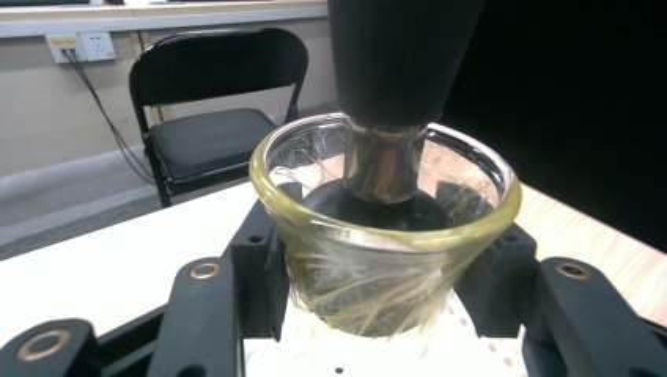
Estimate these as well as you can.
**Tell me if the point at (x=121, y=335) is beyond 3 cm from the camera.
a: Yes b: No**
a

**Tell me if the point at (x=55, y=68) is beyond 63 cm from the camera.
a: No b: Yes**
b

**Tell me if the point at (x=305, y=18) is beyond 110 cm from the camera.
a: Yes b: No**
a

**Tell me if the point at (x=180, y=153) is beyond 160 cm from the camera.
a: No b: Yes**
a

